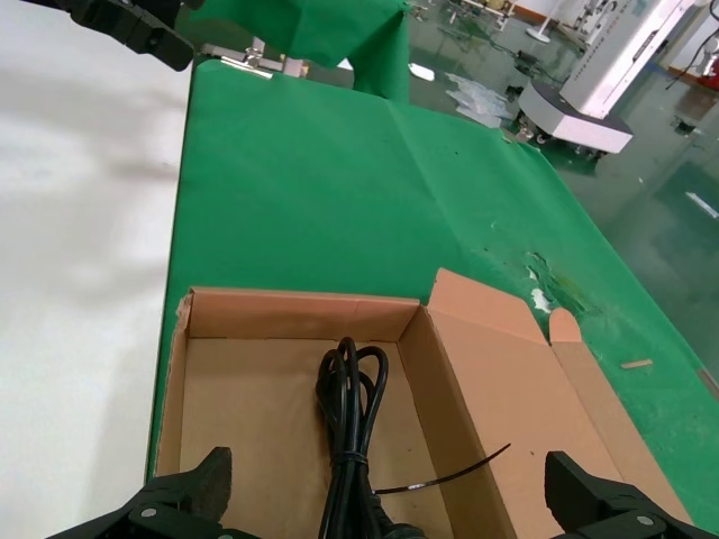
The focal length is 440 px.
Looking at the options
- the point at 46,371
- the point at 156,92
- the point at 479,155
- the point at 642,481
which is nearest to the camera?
the point at 46,371

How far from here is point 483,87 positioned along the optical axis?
3479 millimetres

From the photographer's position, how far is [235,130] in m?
0.52

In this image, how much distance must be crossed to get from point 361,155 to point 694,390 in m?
0.47

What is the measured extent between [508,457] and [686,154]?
14.906ft

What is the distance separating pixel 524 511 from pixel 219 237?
31.7 cm

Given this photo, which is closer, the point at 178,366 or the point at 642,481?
the point at 178,366

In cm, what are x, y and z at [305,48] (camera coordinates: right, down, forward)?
(-16.5, -65.0, 127.0)

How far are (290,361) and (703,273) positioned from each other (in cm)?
289.0

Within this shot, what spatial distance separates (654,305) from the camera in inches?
22.53

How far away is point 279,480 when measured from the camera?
276 mm

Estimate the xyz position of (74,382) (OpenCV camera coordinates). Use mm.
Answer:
(-176, 68, 268)

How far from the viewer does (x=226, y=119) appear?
0.53 m

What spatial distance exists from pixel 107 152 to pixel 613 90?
3129 millimetres

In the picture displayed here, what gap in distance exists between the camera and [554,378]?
407 millimetres

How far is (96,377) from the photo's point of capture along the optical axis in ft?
0.90

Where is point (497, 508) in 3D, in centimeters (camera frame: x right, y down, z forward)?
(8.1, 14.1, 26.0)

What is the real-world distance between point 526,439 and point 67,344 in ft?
1.05

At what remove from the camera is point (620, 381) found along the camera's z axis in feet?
1.47

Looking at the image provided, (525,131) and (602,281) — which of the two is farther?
(525,131)

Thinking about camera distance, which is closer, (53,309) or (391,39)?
(53,309)

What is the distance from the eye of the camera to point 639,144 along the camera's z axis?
3607 millimetres

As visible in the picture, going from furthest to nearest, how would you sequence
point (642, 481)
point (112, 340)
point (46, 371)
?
1. point (642, 481)
2. point (112, 340)
3. point (46, 371)
